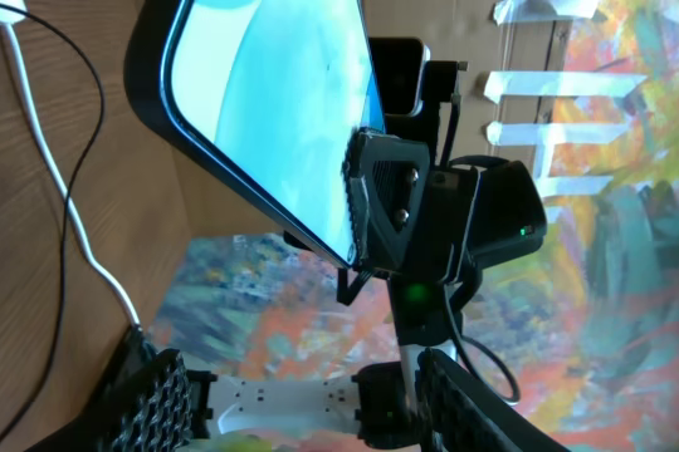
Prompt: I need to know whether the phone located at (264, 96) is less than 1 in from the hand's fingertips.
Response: no

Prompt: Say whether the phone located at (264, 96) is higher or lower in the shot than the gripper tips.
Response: higher

